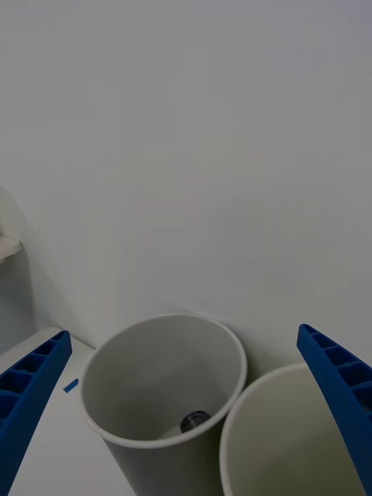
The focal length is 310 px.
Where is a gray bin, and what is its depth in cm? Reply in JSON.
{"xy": [163, 388], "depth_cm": 49.7}
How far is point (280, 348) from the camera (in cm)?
39.3
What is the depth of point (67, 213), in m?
0.592
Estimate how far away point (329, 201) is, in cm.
28.5
